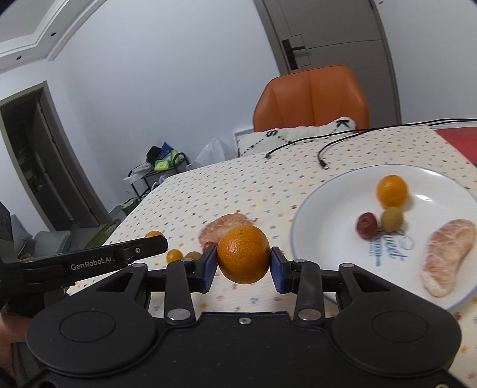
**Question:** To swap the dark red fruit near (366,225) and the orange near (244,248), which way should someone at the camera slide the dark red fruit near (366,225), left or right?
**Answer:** left

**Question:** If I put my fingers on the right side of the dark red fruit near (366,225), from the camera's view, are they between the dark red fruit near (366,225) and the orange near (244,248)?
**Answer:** no

